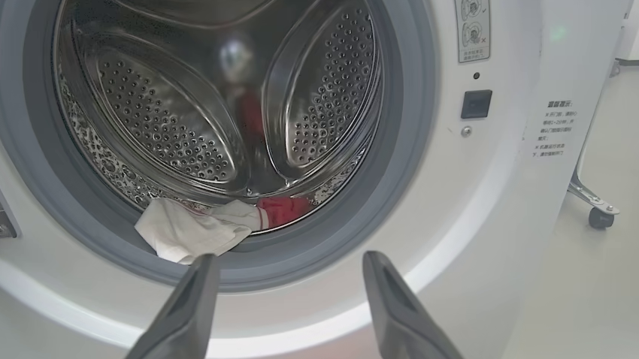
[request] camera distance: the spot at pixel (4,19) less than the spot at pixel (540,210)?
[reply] Yes.
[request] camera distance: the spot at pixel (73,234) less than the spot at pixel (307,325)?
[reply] Yes.
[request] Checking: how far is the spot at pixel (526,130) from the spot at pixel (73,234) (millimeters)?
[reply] 379 mm.
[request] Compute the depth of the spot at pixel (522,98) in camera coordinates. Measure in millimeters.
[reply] 289 mm.
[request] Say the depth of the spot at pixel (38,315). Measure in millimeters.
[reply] 300 mm.
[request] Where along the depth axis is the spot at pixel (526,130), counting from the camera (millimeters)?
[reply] 303 mm.
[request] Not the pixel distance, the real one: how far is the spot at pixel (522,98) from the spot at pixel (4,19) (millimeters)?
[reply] 359 mm.
